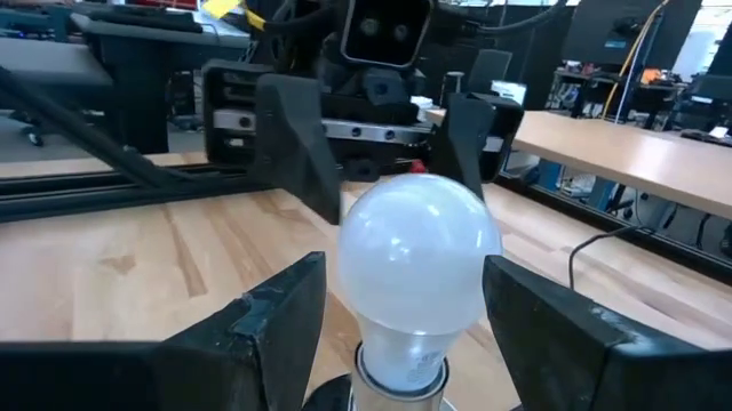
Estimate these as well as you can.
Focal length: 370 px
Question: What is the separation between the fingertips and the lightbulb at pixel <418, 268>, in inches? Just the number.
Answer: 0.2

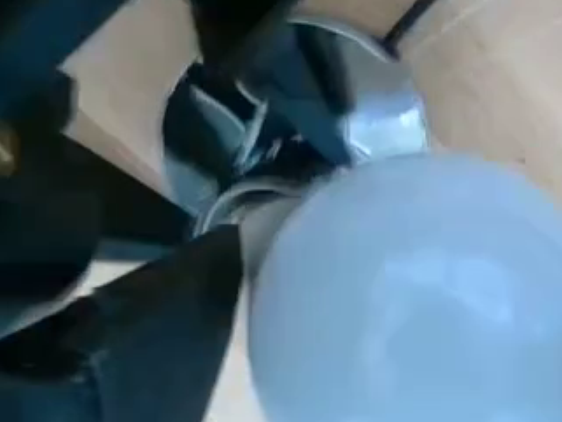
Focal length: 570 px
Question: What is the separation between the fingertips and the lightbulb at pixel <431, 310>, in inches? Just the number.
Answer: 1.0

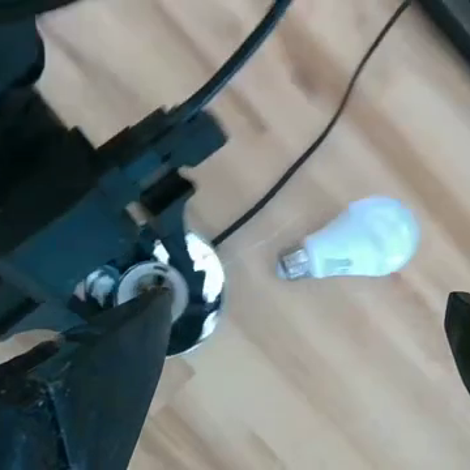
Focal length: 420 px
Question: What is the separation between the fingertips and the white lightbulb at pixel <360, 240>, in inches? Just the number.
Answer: 8.0

